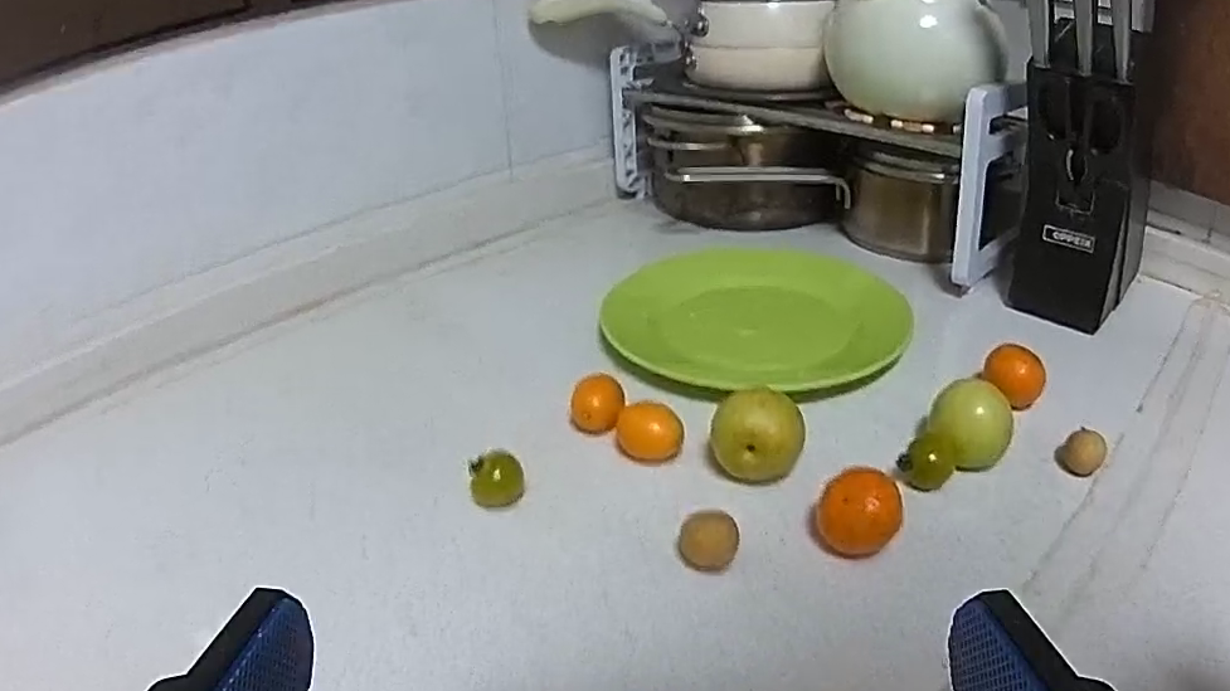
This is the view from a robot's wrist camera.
Is the yellow-green pear small enough across to fit a 89 mm opening? Write 1 for yes and 0 for no.

1

Which is nearer to the camera, would you say: the yellow-green pear or the green plate?

The yellow-green pear

How far away does the black knife block sit from the point where this was shot? Measure in millimeters.

503 mm

Can you tell how far the green apple is from the camera? Measure in millimeters.

381 mm

In the actual world, the black knife block at (1079, 224) is how far from the green plate at (756, 316)? Measure in millimeters.

261 mm

